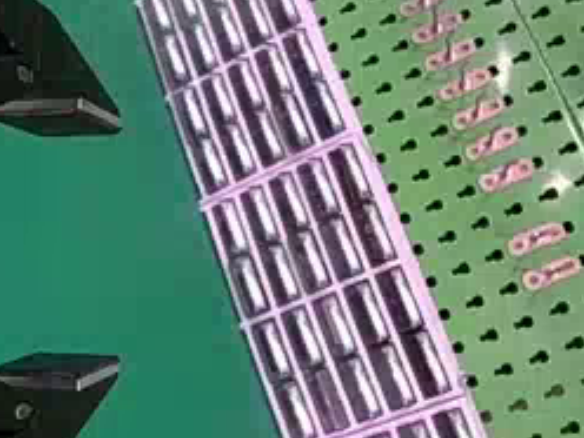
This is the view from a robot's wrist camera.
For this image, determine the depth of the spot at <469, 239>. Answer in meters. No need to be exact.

~0.71 meters

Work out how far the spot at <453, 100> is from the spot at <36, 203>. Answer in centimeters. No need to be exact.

~57 centimeters

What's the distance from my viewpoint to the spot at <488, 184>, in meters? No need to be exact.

~0.71 meters

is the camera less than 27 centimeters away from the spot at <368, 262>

no

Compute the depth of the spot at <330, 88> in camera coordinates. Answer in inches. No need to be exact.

~25 inches

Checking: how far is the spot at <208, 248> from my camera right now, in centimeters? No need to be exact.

~66 centimeters

